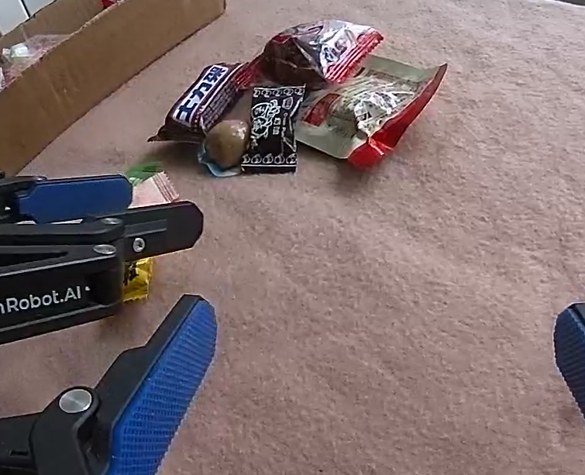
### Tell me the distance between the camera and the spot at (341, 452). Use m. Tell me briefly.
Estimated at 0.137 m.

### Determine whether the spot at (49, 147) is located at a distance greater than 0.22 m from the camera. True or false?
True

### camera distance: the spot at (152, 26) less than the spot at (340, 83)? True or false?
False

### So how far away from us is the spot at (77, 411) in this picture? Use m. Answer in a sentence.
It's roughly 0.076 m from the lens.

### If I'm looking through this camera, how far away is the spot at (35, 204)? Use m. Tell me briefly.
Roughly 0.191 m from the viewpoint.

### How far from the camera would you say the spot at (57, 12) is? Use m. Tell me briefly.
About 0.415 m.

